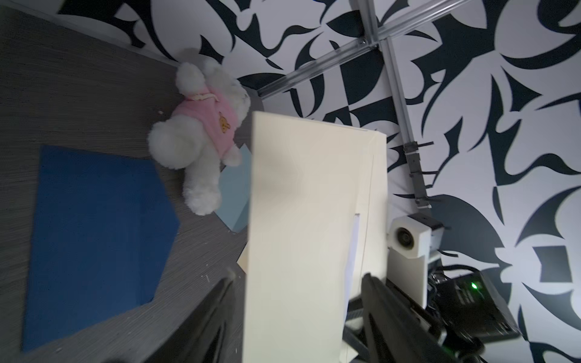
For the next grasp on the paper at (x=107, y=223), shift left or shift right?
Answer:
left
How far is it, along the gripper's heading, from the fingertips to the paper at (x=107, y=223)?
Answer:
17.3 cm
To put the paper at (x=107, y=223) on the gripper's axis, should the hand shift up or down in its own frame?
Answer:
down
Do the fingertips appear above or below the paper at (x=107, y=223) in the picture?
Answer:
below
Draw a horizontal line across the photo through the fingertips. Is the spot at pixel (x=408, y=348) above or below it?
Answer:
below
